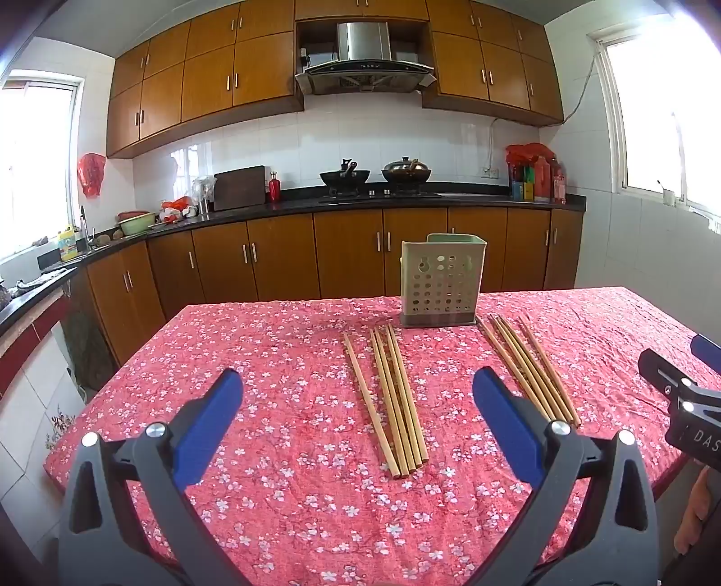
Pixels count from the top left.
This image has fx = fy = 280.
Q: Taking depth into account, what's the distance between the floral tablecloth at pixel x=280, y=496 and pixel x=435, y=147? Write numbers in words.
A: Two hundred eighteen centimetres.
Q: Okay, the floral tablecloth at pixel x=280, y=496 versus pixel x=494, y=234: which one's closer to the camera?
A: The floral tablecloth at pixel x=280, y=496.
Q: Which of pixel x=273, y=441 and pixel x=541, y=317 is the camera farther from?
A: Pixel x=541, y=317.
Q: Could you figure out which of pixel x=130, y=282 and pixel x=435, y=147 is farther away?
A: Pixel x=435, y=147.
Q: How far off is pixel x=481, y=131 from whoever took this picture? Write numbers in words.
A: One hundred seventy-eight centimetres.
Q: What's the camera's distance to pixel x=332, y=521? Write numbers in words.
A: Sixteen centimetres.
